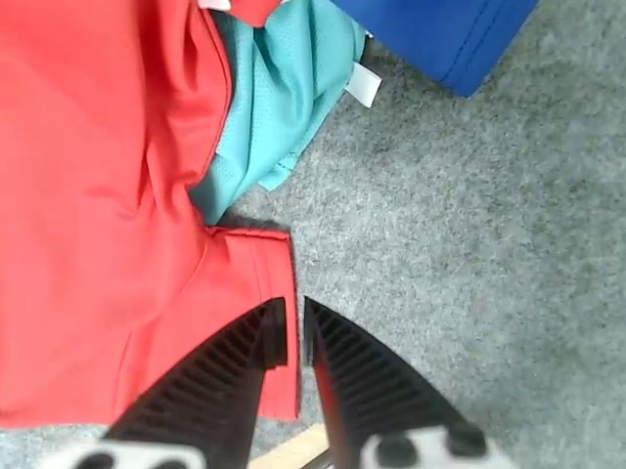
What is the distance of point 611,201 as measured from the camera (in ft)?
0.66

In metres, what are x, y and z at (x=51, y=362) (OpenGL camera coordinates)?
(-0.120, -0.058, -0.205)

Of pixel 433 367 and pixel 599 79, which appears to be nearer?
pixel 599 79

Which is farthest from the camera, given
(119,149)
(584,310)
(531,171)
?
(584,310)

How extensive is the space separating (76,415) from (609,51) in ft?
0.97

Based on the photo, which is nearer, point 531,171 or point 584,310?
point 531,171

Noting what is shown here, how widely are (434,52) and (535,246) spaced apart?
104mm

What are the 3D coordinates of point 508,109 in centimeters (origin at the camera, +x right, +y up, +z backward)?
(8.1, 5.3, -18.4)

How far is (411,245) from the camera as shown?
0.675 ft

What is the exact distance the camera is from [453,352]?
8.84 inches

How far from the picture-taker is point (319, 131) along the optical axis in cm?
18.5

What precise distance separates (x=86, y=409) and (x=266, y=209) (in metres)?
0.14

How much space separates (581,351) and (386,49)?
0.18 meters

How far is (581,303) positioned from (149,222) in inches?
8.11

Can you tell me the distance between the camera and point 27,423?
0.22m

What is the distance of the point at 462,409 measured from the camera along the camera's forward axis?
0.23m

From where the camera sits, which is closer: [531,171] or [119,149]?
[119,149]

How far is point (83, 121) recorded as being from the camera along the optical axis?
0.15 meters

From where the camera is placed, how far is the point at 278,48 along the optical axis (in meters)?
0.15

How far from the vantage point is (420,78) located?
17.9 cm

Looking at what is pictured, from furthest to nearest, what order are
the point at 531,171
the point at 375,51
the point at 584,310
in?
1. the point at 584,310
2. the point at 531,171
3. the point at 375,51

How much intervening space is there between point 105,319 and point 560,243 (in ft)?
0.69

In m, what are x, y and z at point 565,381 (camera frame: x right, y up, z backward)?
(0.133, -0.076, -0.233)
